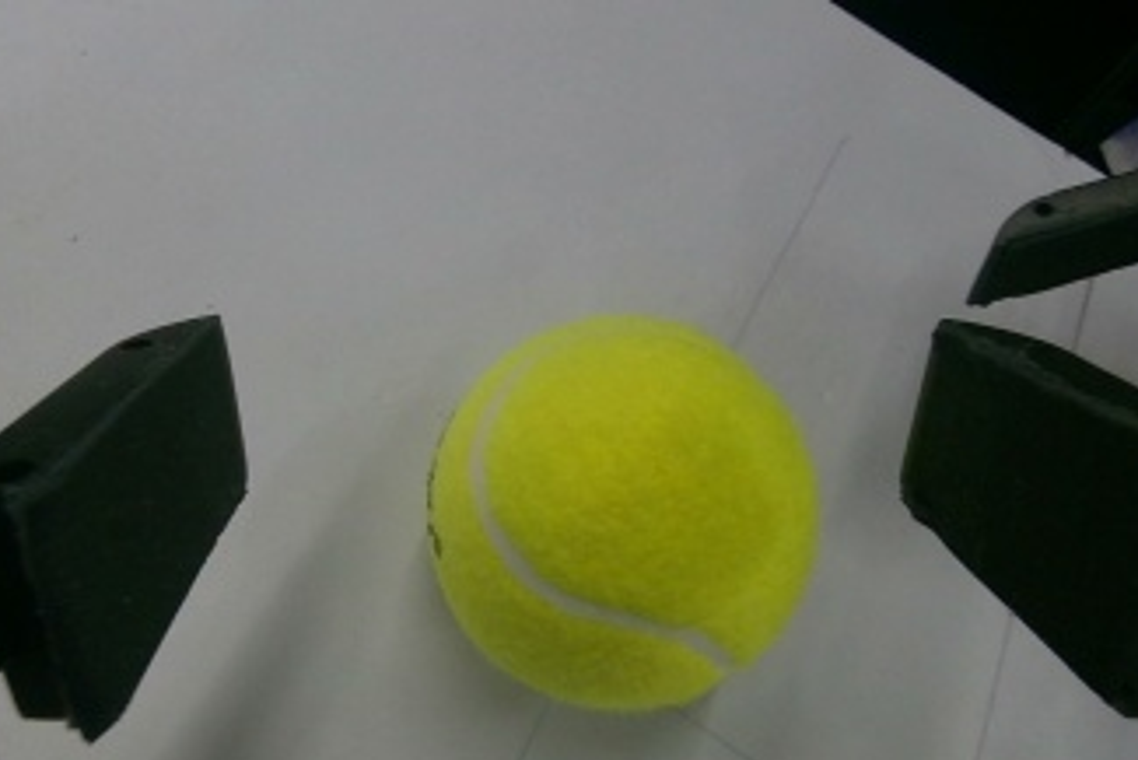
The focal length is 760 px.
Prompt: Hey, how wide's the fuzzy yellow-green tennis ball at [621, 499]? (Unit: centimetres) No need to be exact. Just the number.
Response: 6

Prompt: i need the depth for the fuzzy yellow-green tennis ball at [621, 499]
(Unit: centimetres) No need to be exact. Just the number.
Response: 10

